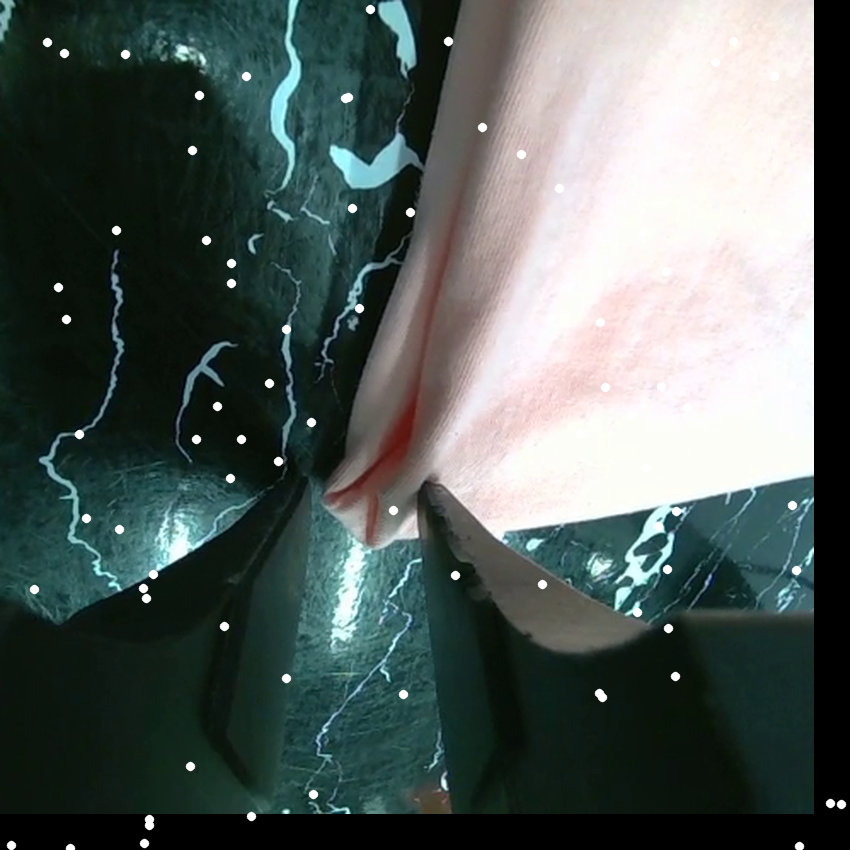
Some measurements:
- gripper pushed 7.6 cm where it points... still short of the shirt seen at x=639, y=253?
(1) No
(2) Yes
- (1)
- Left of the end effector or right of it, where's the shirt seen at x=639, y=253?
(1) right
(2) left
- (1)
